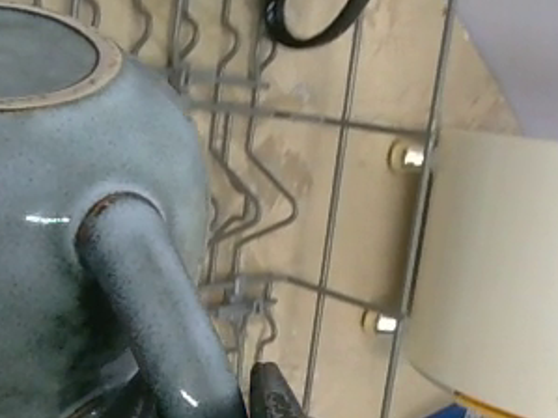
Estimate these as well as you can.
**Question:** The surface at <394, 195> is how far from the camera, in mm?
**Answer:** 549

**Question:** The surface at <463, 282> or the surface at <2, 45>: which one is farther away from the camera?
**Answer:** surface at <463, 282>

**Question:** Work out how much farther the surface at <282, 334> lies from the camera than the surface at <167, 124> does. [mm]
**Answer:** 334

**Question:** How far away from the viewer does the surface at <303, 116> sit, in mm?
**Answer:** 450

